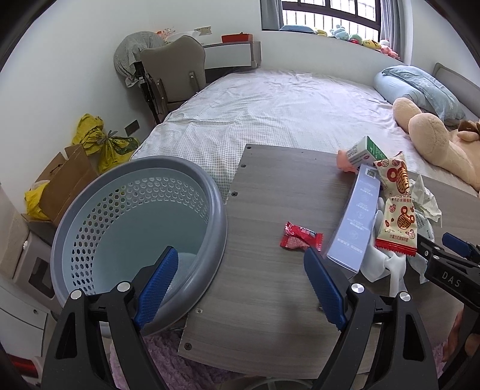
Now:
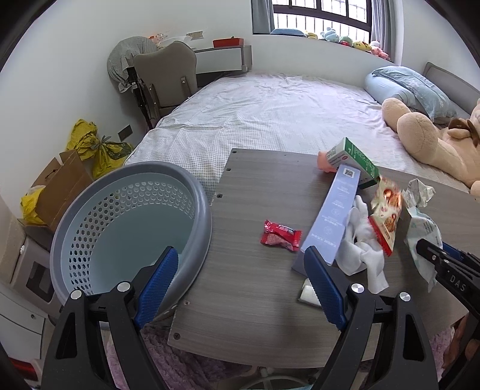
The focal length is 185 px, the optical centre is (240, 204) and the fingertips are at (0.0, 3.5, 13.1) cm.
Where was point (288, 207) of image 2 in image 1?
[308, 208]
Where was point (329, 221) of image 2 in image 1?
[355, 225]
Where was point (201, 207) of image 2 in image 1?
[216, 205]
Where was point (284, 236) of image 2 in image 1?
[305, 239]
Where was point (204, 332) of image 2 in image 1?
[217, 342]
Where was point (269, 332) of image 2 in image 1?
[283, 342]
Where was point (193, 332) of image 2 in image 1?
[204, 342]
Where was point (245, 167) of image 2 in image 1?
[261, 164]
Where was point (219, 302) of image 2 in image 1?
[234, 310]
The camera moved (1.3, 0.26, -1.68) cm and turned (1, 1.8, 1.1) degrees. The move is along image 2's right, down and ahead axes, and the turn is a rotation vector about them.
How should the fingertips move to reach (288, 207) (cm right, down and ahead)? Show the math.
In image 1: (308, 208)
Lens distortion: too large to triangulate
Depth ~ 23.2 cm
Right of the camera = (x - centre x) * depth / focal length = (288 - 240) * 23.2 / 185 = 6.0 cm
Down from the camera = (y - centre y) * depth / focal length = (207 - 204) * 23.2 / 185 = 0.4 cm
Offset = (right, down, depth) - fingertips = (6.0, 0.4, 23.2) - (0.0, 3.5, 13.1) = (6.0, -3.1, 10.1) cm
If I closed now, would that point be between the fingertips? no
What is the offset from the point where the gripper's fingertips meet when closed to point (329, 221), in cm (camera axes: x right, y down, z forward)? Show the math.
In image 1: (355, 225)
Lens distortion: too large to triangulate
Depth ~ 16.3 cm
Right of the camera ~ 8.5 cm
Down from the camera ~ 1.6 cm
Offset = (right, down, depth) - fingertips = (8.5, 1.6, 16.3) - (0.0, 3.5, 13.1) = (8.5, -1.9, 3.2) cm
If I closed now, would that point be between the fingertips? no
